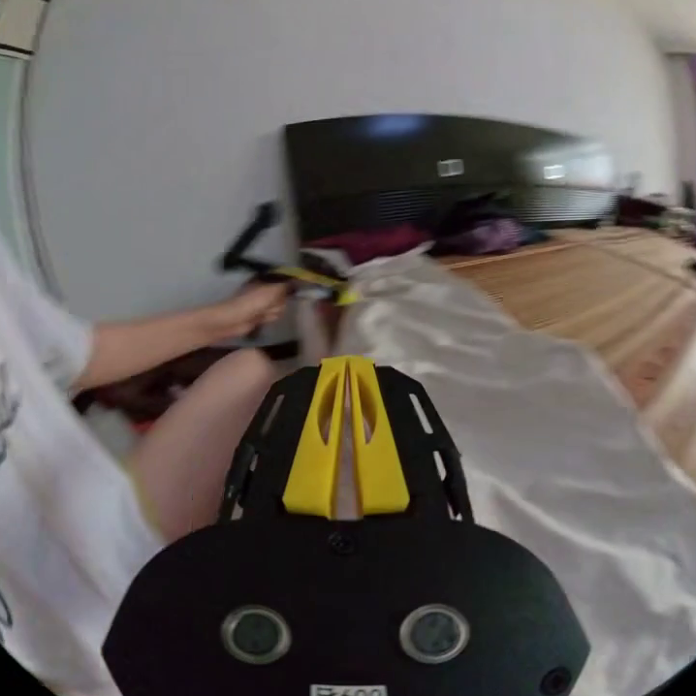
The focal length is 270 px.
Q: What depth does the camera see the white pants at [542, 450] at?
A: It's roughly 0.45 m from the lens.
Q: which one closer to camera, the headboard at [426, 169] or the spot at pixel [560, 222]?
A: Looks like the headboard at [426, 169].
Q: How much distance lies between the white pants at [542, 450] and the headboard at [426, 169], point to point?
A: The distance is about 2.31 m.
Q: What distance is the spot at pixel [533, 151] from the camera at?
A: I'd estimate 1.99 m.
Q: Compute the depth of the spot at pixel [427, 142] in camera coordinates.
A: Maybe 1.88 m.
